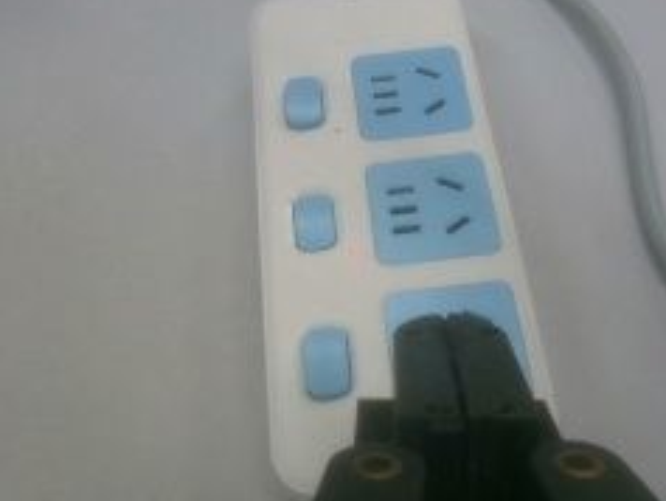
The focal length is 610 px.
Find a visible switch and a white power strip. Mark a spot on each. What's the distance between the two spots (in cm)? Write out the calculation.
Visible switch: pixel (327, 341), depth ≈ 15.5 cm
White power strip: pixel (383, 206), depth ≈ 17.1 cm
Difference across the image ≈ 4.0 cm
Depth difference = 17.1 − 15.5 = 1.6 cm
Total distance = √(difference across the image² + depth difference²) = √(4.0² + 1.6²) = 4.3 cm
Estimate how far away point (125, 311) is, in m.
0.192
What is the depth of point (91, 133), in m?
0.220
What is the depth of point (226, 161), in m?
0.214
